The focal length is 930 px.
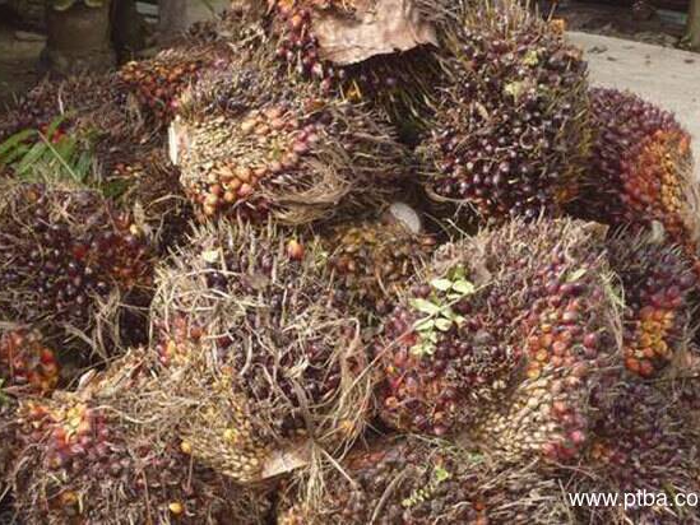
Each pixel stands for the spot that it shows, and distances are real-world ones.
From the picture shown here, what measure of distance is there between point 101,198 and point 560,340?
39.5 inches

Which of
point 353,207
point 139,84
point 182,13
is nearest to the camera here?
point 353,207

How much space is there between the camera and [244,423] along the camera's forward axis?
162 cm

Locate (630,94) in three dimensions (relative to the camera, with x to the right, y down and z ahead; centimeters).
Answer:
(72, -43, 240)

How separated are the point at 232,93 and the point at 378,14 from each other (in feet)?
1.14

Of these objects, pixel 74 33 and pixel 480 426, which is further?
pixel 74 33

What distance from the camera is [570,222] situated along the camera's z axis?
1.84 metres

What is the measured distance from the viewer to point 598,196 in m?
2.21

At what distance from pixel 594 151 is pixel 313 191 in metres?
0.74

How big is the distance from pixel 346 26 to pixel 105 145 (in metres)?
0.72

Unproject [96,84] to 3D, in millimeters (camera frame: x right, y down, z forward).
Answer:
(-700, -491, 2568)

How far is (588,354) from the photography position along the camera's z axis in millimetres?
1630

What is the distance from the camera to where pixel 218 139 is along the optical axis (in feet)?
6.26

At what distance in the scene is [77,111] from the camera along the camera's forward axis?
2.42 metres

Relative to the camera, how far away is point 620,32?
577 centimetres

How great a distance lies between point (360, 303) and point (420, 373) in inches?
10.0

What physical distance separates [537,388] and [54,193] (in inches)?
42.1

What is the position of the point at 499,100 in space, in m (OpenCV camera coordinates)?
(0.31, -0.34, 1.94)

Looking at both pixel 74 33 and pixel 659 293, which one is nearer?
pixel 659 293

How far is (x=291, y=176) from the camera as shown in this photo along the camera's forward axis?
1853mm

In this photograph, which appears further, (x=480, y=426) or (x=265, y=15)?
(x=265, y=15)

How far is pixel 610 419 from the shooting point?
67.8 inches

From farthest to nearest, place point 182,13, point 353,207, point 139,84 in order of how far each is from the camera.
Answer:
1. point 182,13
2. point 139,84
3. point 353,207
